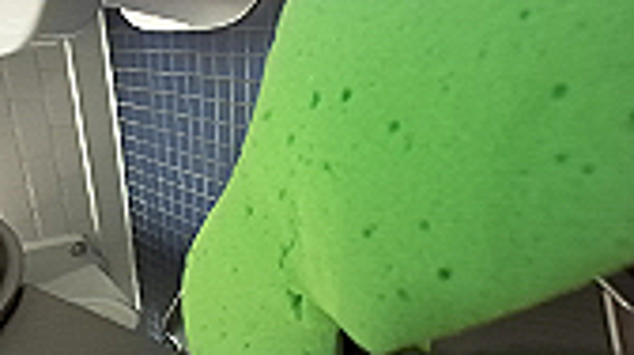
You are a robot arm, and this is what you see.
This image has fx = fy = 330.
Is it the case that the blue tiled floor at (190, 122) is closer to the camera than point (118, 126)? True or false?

True

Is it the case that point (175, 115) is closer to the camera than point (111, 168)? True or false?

True

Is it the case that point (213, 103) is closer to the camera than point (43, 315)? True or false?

False

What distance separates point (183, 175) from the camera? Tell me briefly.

Roughly 90.3 cm from the viewpoint.

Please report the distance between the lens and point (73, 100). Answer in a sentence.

I'd say 92.7 cm.

